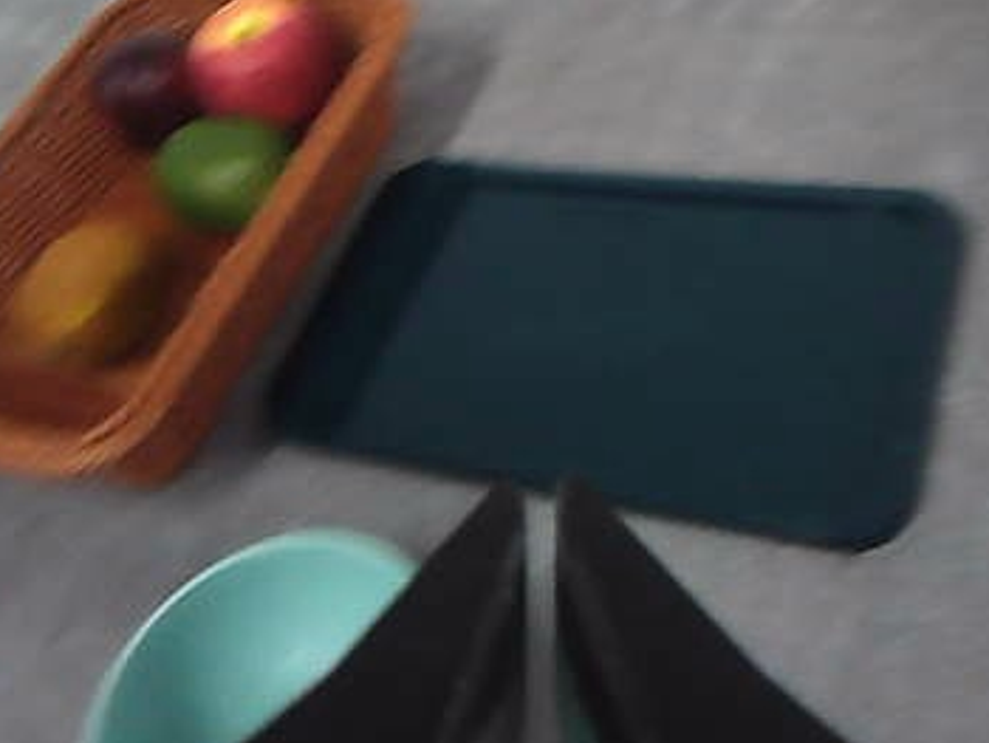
Input: how far is the tray at 668,348 in front of gripper along the direction its pointing
Roughly is fine. Answer in a sentence.
Output: The tray at 668,348 lies ahead of the gripper tips, along the gripper axis, by 343 millimetres.
Input: Determine the left-right offset of the tray at 668,348 from the fingertips. Roughly is fine. Answer in a sentence.
Output: Taken left-right from the claw, the tray at 668,348 is located 52 millimetres right.
